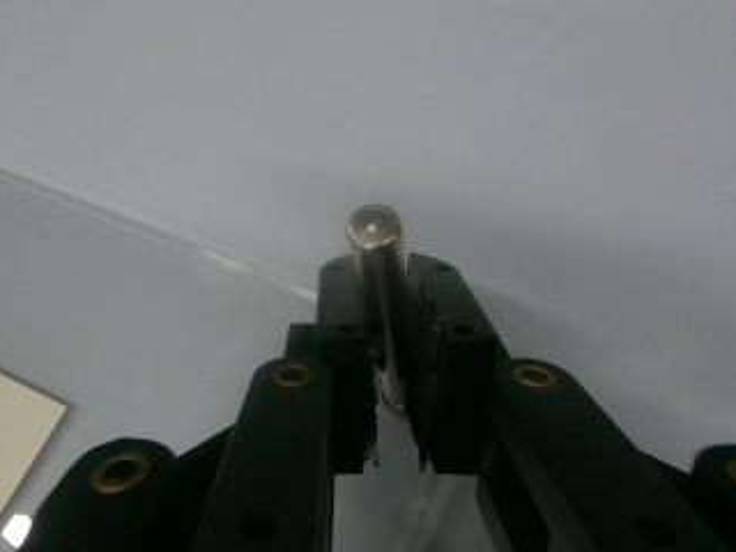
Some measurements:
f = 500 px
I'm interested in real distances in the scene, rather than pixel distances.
Distance (the spot at (665,83), the spot at (677,182)): 3.7 centimeters
farther from lens, the spot at (484,150) or the spot at (405,419): The spot at (484,150)
measured depth of the spot at (677,182): 13.4 centimeters
